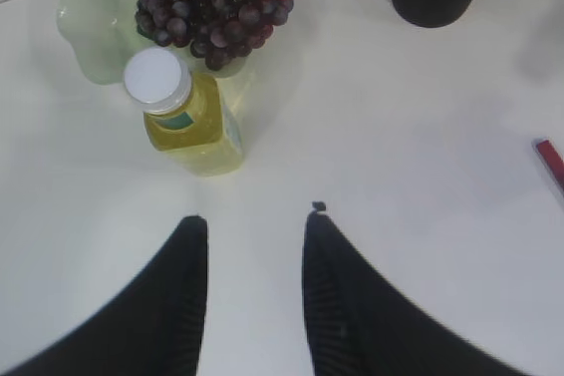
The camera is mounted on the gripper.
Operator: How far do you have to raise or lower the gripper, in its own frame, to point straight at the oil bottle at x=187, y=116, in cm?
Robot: 4.3 down
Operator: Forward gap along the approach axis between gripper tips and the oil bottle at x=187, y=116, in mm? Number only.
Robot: 220
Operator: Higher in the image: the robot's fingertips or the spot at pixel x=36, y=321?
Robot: the robot's fingertips
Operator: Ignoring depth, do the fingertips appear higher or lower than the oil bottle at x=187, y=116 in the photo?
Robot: lower
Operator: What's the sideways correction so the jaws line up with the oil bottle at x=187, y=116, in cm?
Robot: 4.5 left
